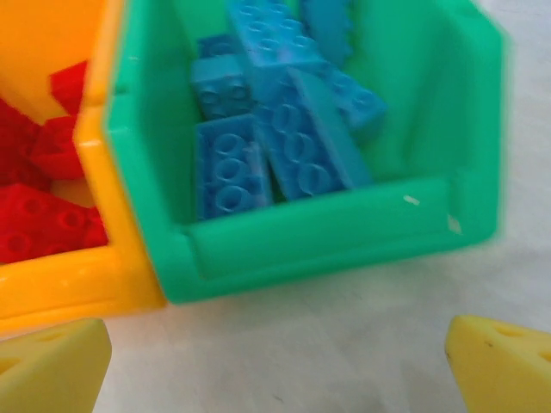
Depth reading at the green bin at <327, 245>? Give it in m.

0.118

depth check: the blue legos at <275, 146> beyond point <355, 169>? Yes or no?

Yes

Is distance camera to the orange bin at <77, 288> smaller than 0.2 m? Yes or no?

Yes

Estimate the camera's range to point <244, 320>. Give it in m.

0.145

Which is the closer of the two, point <378, 202> or point <485, 253>?

point <378, 202>

Find out if point <450, 285> is farther than 0.2 m from the camera
Yes or no?

No

Please give distance of the blue legos at <275, 146> from point <526, 200>. Give it in m.

0.115

Work out how far the green bin at <327, 245> is from the orange bin at <77, 288>. Give it in m.

0.092

